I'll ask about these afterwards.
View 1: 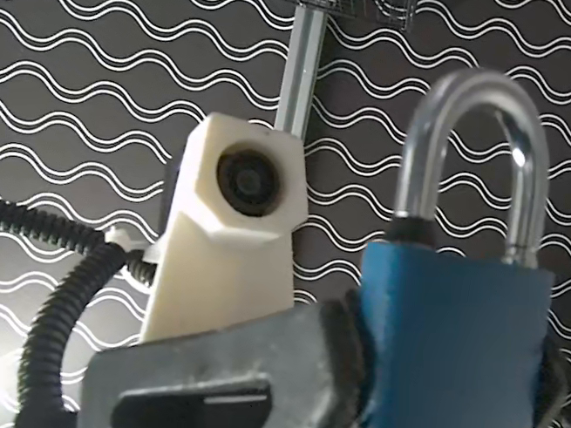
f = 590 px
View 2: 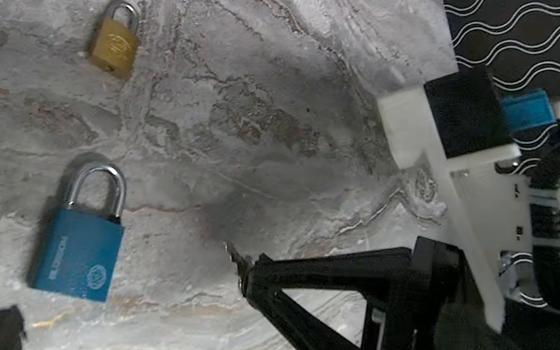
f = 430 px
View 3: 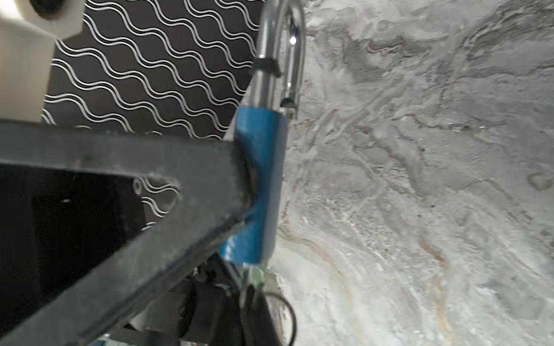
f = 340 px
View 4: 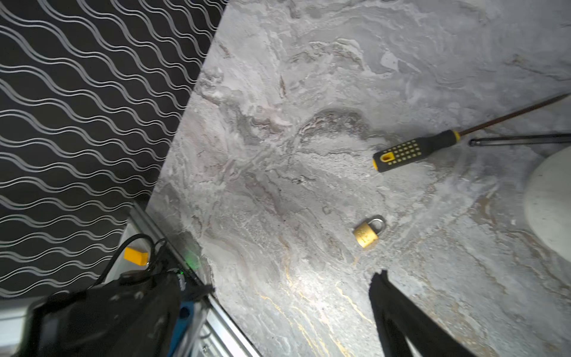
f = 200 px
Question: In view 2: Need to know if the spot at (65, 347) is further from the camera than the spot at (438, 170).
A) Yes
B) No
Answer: A) Yes

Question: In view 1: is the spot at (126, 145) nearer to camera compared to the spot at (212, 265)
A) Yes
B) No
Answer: B) No

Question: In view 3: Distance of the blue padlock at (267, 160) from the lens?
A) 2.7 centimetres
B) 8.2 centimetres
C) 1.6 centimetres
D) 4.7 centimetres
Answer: B) 8.2 centimetres

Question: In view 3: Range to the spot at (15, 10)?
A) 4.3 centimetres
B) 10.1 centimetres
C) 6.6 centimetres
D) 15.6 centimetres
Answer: B) 10.1 centimetres

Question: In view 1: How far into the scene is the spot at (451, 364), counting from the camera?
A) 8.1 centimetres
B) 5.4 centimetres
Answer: A) 8.1 centimetres

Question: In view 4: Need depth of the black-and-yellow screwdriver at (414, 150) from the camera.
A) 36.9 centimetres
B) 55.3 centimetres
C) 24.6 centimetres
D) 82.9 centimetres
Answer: C) 24.6 centimetres

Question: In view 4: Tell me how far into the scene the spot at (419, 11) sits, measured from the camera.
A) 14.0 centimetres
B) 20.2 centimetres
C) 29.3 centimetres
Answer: C) 29.3 centimetres

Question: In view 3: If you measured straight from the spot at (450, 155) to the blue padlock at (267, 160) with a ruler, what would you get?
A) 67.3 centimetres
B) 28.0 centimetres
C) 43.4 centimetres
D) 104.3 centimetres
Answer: B) 28.0 centimetres

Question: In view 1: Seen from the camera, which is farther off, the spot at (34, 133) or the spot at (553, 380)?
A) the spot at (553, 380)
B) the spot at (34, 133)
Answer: B) the spot at (34, 133)

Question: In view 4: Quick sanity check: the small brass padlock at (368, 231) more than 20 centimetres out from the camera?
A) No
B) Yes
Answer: B) Yes

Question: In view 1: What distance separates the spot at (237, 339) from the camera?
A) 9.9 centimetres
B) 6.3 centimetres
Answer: A) 9.9 centimetres

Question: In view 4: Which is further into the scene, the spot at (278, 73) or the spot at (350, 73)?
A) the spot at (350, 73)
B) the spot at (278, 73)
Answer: B) the spot at (278, 73)

